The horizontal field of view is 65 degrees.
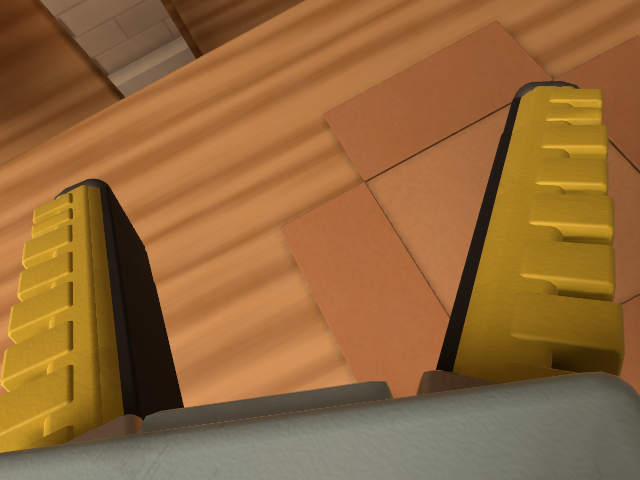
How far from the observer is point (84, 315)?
9.1 cm

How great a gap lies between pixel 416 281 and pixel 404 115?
0.607 feet

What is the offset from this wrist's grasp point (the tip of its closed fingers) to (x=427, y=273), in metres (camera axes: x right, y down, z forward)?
(0.103, 0.048, 0.328)

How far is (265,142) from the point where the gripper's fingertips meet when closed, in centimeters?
43.9

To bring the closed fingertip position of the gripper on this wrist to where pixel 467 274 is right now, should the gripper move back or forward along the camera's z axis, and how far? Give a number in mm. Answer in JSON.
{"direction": "back", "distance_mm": 60}

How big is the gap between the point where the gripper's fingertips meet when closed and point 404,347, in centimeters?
33.3

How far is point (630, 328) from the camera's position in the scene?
41.2cm

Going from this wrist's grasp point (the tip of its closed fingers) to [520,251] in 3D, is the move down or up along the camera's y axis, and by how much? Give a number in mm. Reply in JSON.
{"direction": "down", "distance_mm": 19}

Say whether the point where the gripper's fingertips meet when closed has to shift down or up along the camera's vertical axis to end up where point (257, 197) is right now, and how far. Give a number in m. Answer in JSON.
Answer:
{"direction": "up", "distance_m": 0.029}

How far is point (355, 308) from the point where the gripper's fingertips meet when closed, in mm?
338

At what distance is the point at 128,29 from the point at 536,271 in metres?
1.65

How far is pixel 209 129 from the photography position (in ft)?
1.93

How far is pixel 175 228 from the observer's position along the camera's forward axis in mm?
546

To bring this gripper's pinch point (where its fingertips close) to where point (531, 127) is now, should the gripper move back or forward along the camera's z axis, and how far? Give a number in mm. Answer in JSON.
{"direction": "back", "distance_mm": 34}

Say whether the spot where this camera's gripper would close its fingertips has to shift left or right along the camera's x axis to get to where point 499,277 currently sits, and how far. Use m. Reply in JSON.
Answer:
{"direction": "right", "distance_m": 0.030}

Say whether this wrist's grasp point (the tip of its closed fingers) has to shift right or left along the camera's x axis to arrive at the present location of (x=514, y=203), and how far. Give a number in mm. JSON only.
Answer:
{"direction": "right", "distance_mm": 37}

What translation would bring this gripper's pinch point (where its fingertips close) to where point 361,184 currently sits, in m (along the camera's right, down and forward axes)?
(0.045, -0.040, 0.373)

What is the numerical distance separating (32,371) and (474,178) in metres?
0.46

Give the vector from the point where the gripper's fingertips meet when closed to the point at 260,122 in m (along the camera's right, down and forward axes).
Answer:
(-0.066, -0.118, 0.437)

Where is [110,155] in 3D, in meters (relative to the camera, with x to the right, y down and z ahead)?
(-0.253, -0.102, 0.604)
